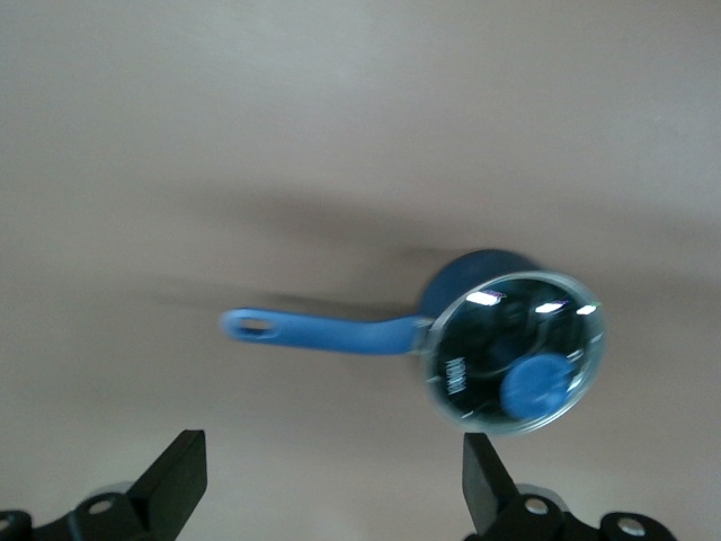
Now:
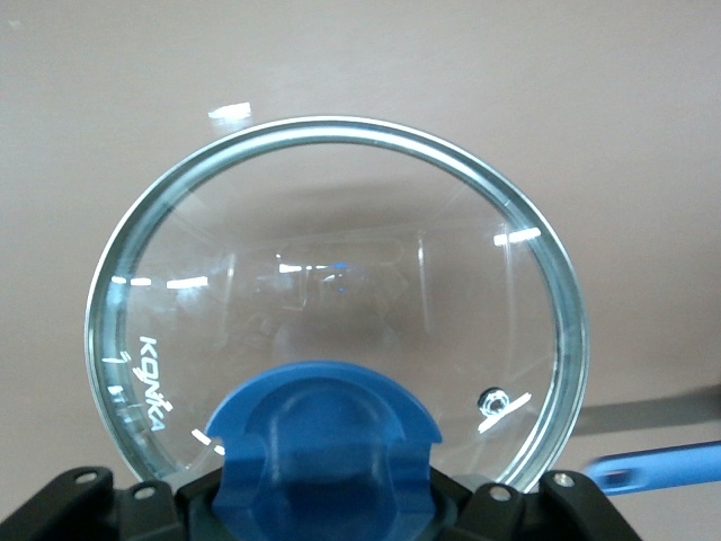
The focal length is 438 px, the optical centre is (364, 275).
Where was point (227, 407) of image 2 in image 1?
moved
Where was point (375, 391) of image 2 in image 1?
moved
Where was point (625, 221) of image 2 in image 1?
[350, 131]
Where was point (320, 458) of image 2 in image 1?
out of view
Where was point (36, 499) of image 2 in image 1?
on the gripper
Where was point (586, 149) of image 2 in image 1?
[324, 52]
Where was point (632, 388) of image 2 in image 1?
[338, 288]
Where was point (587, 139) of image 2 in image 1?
[326, 43]
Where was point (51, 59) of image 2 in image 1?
out of view
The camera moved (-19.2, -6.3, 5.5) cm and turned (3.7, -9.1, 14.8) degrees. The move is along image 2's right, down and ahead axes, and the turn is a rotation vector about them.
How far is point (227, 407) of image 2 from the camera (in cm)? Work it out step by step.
Match in image 1: it moved, so can't triangulate
Estimated depth ≈ 11.9 cm
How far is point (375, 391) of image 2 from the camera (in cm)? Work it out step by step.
Match in image 1: it moved, so can't triangulate
Estimated depth ≈ 12.7 cm
